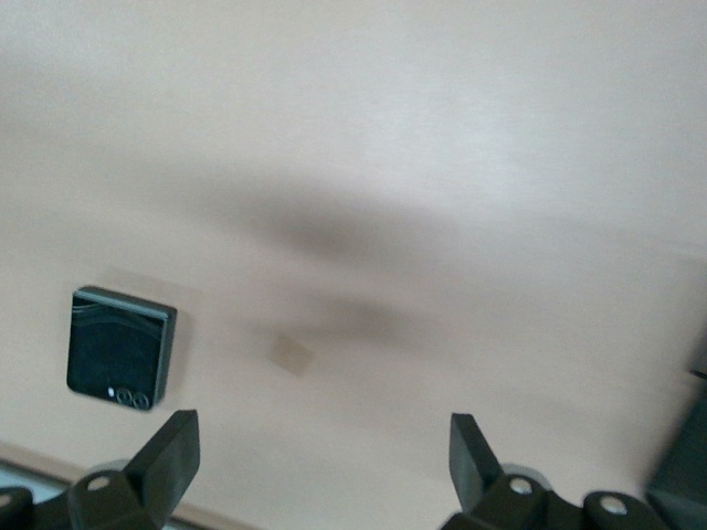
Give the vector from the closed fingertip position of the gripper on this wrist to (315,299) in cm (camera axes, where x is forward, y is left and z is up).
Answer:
(14.8, 1.9, 3.6)

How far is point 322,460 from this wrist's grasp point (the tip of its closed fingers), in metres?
0.200

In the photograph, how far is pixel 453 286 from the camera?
302mm

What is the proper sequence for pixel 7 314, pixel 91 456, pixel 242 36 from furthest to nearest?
pixel 91 456 > pixel 7 314 > pixel 242 36

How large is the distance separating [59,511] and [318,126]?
24.4 centimetres

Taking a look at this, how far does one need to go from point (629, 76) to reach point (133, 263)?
361 mm

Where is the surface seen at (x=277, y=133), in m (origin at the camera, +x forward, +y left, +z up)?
(0.289, 0.053, 0.091)

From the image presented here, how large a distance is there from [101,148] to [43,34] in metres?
0.080

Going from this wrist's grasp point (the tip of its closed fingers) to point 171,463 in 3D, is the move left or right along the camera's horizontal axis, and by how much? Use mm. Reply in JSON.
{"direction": "left", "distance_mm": 45}

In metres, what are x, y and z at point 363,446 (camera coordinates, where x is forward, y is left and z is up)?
(0.333, -0.006, -0.141)

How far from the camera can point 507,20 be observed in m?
0.265

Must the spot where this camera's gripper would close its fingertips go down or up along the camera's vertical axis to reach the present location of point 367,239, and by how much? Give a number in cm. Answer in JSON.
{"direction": "up", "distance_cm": 7.9}

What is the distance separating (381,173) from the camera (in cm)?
29.0

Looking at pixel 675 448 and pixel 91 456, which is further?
pixel 91 456

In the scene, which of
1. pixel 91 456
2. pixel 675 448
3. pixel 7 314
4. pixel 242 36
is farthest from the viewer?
pixel 91 456

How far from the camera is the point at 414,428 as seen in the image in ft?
1.073

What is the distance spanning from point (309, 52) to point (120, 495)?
263mm

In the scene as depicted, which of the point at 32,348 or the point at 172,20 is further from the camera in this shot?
the point at 32,348

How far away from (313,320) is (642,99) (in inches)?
10.34

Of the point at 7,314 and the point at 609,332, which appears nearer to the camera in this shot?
the point at 609,332

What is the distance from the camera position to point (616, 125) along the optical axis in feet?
0.895

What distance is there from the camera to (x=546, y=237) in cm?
29.1

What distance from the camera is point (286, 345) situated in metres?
0.321

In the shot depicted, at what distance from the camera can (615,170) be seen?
0.914 ft

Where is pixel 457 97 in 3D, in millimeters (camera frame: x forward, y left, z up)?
(276, -66, 110)

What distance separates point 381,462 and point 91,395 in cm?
23.1

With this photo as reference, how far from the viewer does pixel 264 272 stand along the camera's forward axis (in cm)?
31.0
